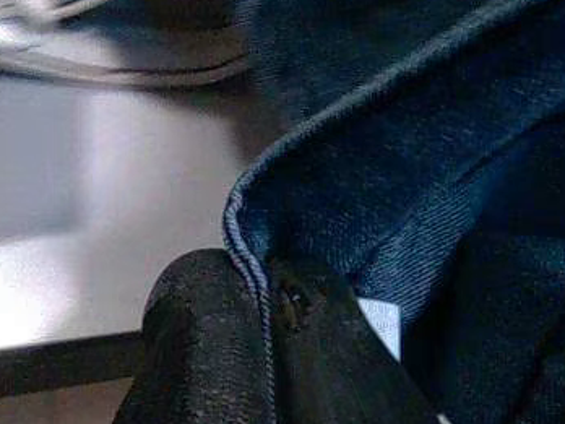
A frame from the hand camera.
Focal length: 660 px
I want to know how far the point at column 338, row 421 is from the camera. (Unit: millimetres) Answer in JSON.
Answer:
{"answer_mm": 61}
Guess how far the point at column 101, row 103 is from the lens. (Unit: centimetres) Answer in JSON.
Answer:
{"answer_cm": 17.1}
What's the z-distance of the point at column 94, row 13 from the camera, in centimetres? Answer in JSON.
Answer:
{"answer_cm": 18.3}
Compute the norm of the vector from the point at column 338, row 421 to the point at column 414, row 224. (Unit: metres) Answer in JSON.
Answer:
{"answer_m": 0.052}
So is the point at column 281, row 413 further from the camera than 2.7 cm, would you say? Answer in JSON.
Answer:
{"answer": true}
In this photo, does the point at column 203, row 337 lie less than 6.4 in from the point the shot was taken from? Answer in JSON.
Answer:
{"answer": true}
